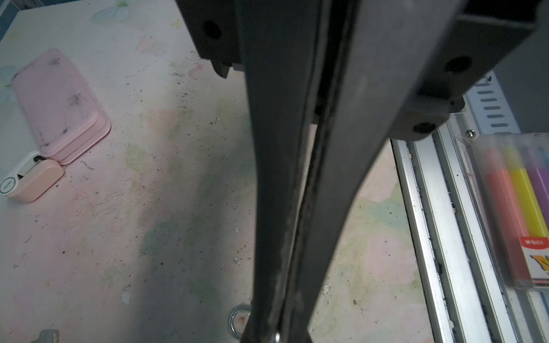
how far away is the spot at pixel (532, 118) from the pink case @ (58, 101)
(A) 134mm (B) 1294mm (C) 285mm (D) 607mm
D
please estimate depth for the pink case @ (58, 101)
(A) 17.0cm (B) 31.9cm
B
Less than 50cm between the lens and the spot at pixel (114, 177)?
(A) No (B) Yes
B
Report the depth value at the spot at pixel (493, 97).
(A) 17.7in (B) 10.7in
B
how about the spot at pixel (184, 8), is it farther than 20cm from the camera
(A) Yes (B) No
B
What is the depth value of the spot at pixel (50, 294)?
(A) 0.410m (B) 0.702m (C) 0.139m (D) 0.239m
D
